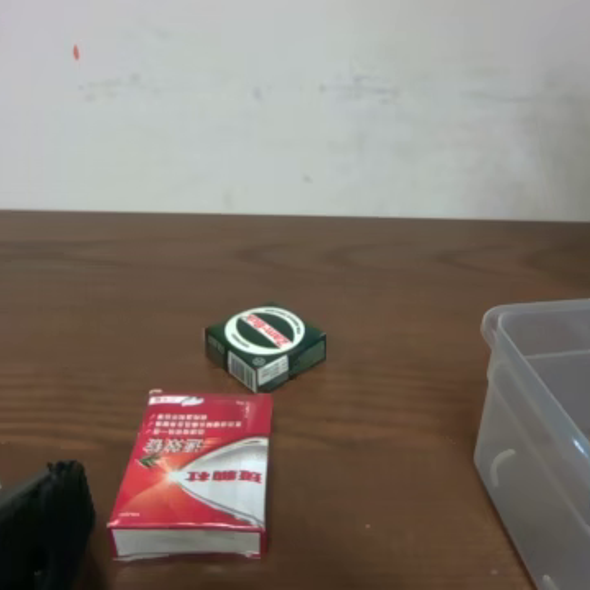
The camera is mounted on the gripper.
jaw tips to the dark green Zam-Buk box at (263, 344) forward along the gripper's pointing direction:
9.4in
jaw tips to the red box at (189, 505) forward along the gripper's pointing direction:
4.3in
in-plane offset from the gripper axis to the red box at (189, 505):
2.6in to the left, then 4.9in down
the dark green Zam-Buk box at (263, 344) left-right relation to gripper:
left
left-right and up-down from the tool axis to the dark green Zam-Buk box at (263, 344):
1.8in to the left, then 4.6in down
